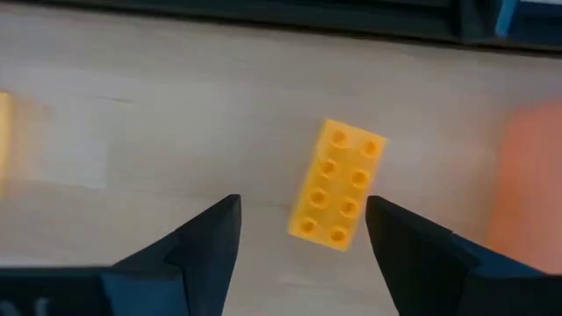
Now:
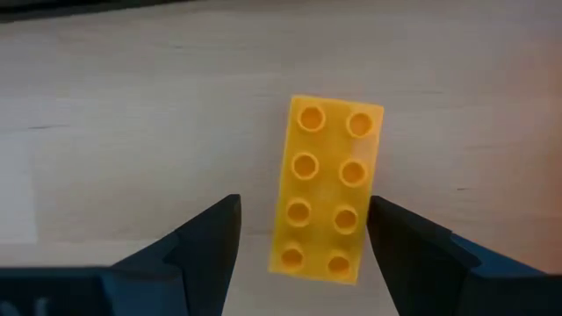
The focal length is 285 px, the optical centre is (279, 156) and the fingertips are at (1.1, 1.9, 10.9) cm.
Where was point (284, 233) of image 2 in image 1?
[306, 210]
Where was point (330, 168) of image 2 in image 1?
[344, 174]
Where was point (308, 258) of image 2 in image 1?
[318, 229]
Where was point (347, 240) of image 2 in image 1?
[347, 221]
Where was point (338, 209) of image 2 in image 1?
[345, 201]
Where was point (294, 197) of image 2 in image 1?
[317, 188]
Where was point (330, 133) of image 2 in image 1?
[348, 150]
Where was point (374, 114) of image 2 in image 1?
[379, 144]
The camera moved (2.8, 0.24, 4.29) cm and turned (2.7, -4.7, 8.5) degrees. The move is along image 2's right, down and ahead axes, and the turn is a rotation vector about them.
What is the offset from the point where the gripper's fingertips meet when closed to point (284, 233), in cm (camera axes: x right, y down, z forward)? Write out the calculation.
Same point in image 1: (306, 210)
Lens distortion: small
Without the rotation = (306, 210) rotated by (-2.7, 4.7, -8.5) degrees = (339, 218)
Disparity in x = 339 − 284 = 55 px
Pixels from centre = 339 − 279 = 60 px
Depth = (focal length × move right − pixels from centre × move ahead) / disparity = (285 × 2.8 − 60 × 4.29) / 55 = (798 − 257.4) / 55 = 540.6 / 55 = 9.8 cm
Right of the camera = (x − centre x) × depth / focal length = (284 − 279) × 9.8 / 285 = 0.2 cm
Down from the camera = (y − centre y) × depth / focal length = (233 − 156) × 9.8 / 285 = 2.6 cm
Offset = (right, down, depth) − fingertips = (0.2, 2.6, 9.8) − (1.1, 1.9, 10.9) = (-0.9, 0.7, -1.1) cm
Is that point where the fingertips would close? yes
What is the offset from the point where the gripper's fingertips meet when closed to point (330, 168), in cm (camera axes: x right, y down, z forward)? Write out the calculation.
Same point in image 1: (344, 174)
Lens distortion: small
Without the rotation = (344, 174) rotated by (-2.7, 4.7, -8.5) degrees = (372, 176)
Disparity in x = 372 − 330 = 42 px
Pixels from centre = 372 − 279 = 93 px
Depth = (focal length × move right − pixels from centre × move ahead) / disparity = (285 × 2.8 − 93 × 4.29) / 42 = (798 − 398.97) / 42 = 399.03 / 42 = 9.5 cm
Right of the camera = (x − centre x) × depth / focal length = (330 − 279) × 9.5 / 285 = 1.7 cm
Down from the camera = (y − centre y) × depth / focal length = (168 − 156) × 9.5 / 285 = 0.4 cm
Offset = (right, down, depth) − fingertips = (1.7, 0.4, 9.5) − (1.1, 1.9, 10.9) = (0.6, -1.5, -1.4) cm
Is that point where the fingertips would close? no
